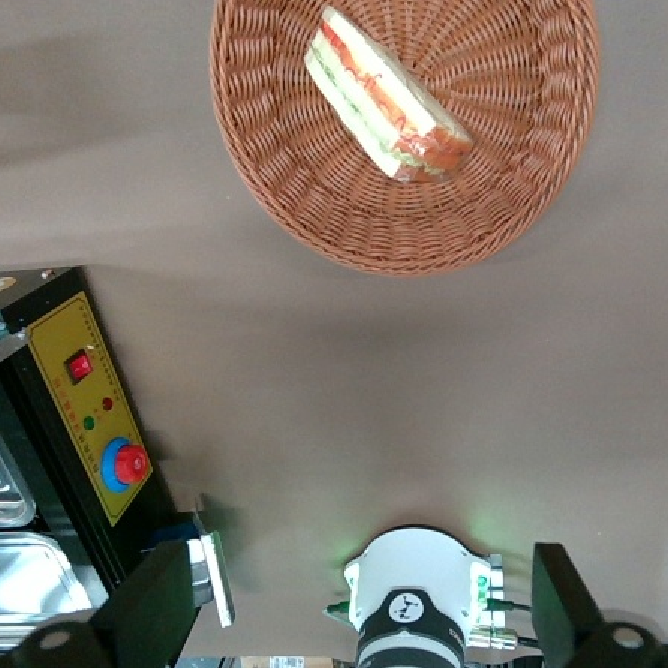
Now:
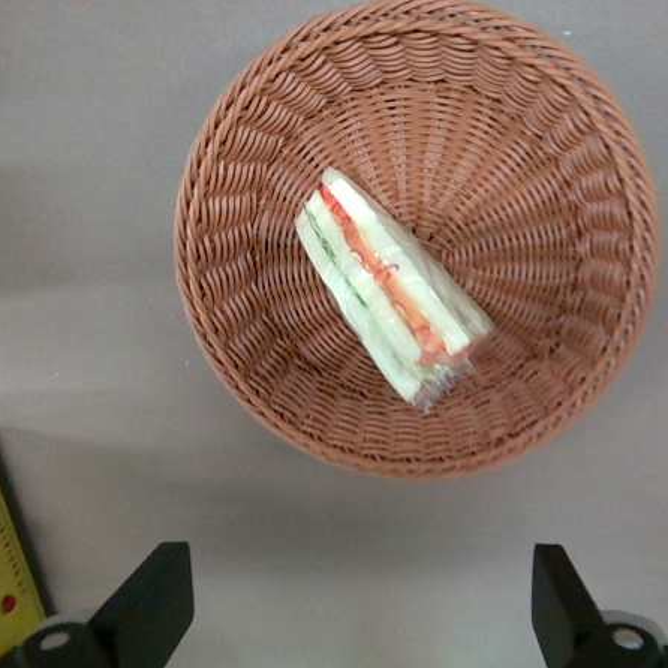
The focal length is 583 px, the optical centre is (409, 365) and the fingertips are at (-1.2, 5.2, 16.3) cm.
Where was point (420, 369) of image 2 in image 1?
[400, 152]
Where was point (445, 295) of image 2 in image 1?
[423, 102]
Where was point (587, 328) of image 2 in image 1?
[549, 136]
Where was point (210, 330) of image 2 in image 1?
[243, 154]
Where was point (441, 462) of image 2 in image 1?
[434, 259]
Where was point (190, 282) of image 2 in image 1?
[225, 113]
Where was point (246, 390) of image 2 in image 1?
[274, 204]
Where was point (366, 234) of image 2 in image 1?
[356, 54]
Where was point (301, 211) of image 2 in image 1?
[308, 49]
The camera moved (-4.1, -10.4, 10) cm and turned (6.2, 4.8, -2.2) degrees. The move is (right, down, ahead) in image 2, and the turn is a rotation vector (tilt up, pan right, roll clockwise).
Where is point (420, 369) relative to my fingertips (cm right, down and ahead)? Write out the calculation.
Same point in image 1: (400, 152)
Lens distortion: small
Without the rotation = (400, 152) rotated by (-6.2, -4.8, 2.2) degrees = (359, 219)
Shift in y = 219 - 369 = -150 px
Pixels from centre = 219 - 365 = -146 px
Depth = (focal length * move down - pixels from centre * move ahead) / shift = (583 * (-10.4) - (-146) * 10) / (-150) = (-6063.2 - (-1460)) / (-150) = -4603.2 / (-150) = 30.7 cm
Right of the camera = (x - centre x) * depth / focal length = (420 - 409) * 30.7 / 583 = 0.6 cm
Down from the camera = (y - centre y) * depth / focal length = (369 - 365) * 30.7 / 583 = 0.2 cm
From the fingertips = (right, down, depth) - fingertips = (0.6, 0.2, 30.7) - (-1.2, 5.2, 16.3) = (1.8, -5.0, 14.4) cm
Between the fingers? no
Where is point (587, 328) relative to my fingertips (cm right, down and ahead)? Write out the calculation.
Same point in image 1: (549, 136)
Lens distortion: small
Without the rotation = (549, 136) rotated by (-6.2, -4.8, 2.2) degrees = (501, 213)
Shift in y = 213 - 328 = -115 px
Pixels from centre = 213 - 365 = -152 px
Depth = (focal length * move down - pixels from centre * move ahead) / shift = (583 * (-10.4) - (-152) * 10) / (-115) = (-6063.2 - (-1520)) / (-115) = -4543.2 / (-115) = 39.5 cm
Right of the camera = (x - centre x) * depth / focal length = (587 - 409) * 39.5 / 583 = 12.1 cm
Down from the camera = (y - centre y) * depth / focal length = (328 - 365) * 39.5 / 583 = -2.5 cm
From the fingertips = (right, down, depth) - fingertips = (12.1, -2.5, 39.5) - (-1.2, 5.2, 16.3) = (13.3, -7.7, 23.2) cm
Between the fingers? no
